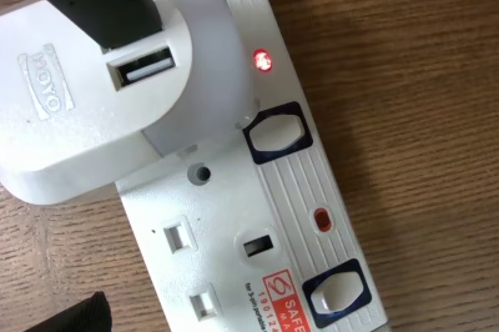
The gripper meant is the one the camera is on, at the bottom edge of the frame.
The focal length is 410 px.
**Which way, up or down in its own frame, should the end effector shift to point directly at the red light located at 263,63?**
In the tool frame, pointing straight at the red light located at 263,63 requires the gripper to move up.

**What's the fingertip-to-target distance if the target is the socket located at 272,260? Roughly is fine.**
The separation between the fingertips and the socket located at 272,260 measures 32 millimetres.

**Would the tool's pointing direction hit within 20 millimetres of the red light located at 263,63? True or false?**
false

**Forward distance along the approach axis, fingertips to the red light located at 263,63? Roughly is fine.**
In the gripper's forward direction, the gap from the tips to the red light located at 263,63 measures 53 millimetres.

